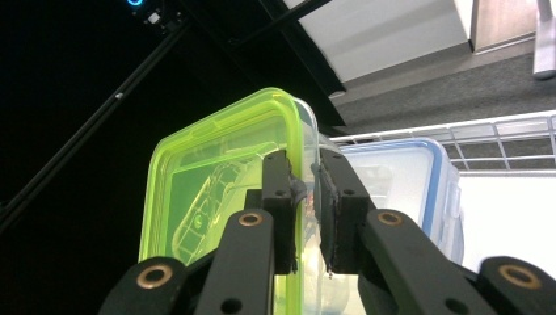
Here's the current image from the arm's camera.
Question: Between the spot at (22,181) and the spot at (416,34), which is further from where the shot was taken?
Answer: The spot at (416,34)

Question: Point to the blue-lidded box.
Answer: (399,183)

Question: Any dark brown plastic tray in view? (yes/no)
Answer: No

